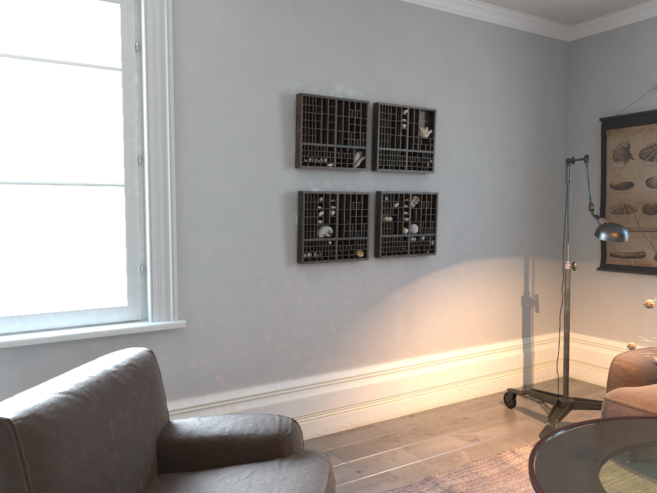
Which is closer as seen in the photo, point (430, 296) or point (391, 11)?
point (391, 11)

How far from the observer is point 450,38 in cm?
382

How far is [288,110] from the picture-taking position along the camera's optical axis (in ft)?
10.5

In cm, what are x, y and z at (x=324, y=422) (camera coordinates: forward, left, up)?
(337, 2, -106)

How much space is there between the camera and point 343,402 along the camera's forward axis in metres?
3.44

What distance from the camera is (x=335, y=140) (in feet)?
10.8

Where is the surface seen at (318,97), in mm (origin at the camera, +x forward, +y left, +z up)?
(3227, 56, 821)

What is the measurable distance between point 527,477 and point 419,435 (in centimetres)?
73

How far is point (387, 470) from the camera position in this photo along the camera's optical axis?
2.91 metres

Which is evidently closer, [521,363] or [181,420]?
[181,420]

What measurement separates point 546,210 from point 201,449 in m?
3.35

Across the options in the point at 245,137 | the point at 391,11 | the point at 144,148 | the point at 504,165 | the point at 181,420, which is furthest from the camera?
the point at 504,165

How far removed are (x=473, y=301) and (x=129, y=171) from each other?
2480mm

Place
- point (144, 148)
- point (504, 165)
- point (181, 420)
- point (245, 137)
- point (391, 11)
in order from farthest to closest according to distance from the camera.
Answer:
point (504, 165) → point (391, 11) → point (245, 137) → point (144, 148) → point (181, 420)

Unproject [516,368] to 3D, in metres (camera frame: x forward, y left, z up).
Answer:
(4.25, -1.40, -0.94)

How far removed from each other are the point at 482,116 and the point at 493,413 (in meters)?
2.03

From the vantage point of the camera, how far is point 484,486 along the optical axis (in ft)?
8.72

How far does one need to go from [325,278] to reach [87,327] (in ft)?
4.36

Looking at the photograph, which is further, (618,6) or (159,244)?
(618,6)

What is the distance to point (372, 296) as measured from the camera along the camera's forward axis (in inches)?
141

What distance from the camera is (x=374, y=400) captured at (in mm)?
3570

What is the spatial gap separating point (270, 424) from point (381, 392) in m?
1.63

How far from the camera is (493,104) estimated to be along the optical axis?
4070 mm
